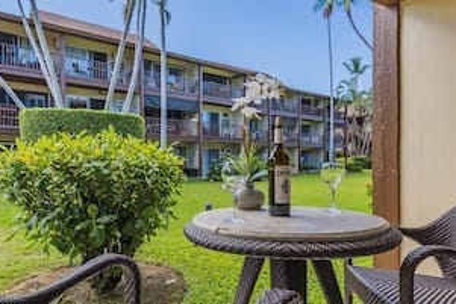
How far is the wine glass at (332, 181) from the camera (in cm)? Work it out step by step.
Edges: (338, 162), (330, 213)
Physical size ≈ 22.3 cm
Size in pixels = √((338 − 330)² + (213 − 162)²) = 52 px
Focal length ≈ 440 px
Distance = focal length × physical size / size in pixels = 440 × 22.3 / 52 = 188.7 cm
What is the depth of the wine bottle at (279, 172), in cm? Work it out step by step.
Edges: (279, 116), (279, 216)
Physical size ≈ 39.3 cm
Size in pixels = 216 − 116 = 100 px
Distance = focal length × physical size / size in pixels = 440 × 39.3 / 100 = 172.9 cm
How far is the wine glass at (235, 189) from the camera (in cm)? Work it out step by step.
Edges: (229, 161), (229, 223)
Physical size ≈ 27.3 cm
Size in pixels = 223 − 161 = 62 px
Distance = focal length × physical size / size in pixels = 440 × 27.3 / 62 = 193.7 cm
